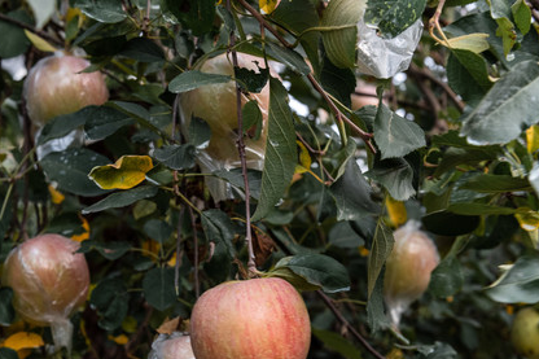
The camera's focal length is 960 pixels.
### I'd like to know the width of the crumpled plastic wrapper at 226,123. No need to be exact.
Roughly 69 millimeters

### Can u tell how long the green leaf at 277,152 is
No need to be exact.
Roughly 95 millimeters

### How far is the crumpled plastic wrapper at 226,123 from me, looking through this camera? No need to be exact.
Roughly 786 millimeters

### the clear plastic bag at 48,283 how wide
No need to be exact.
Roughly 82 millimeters

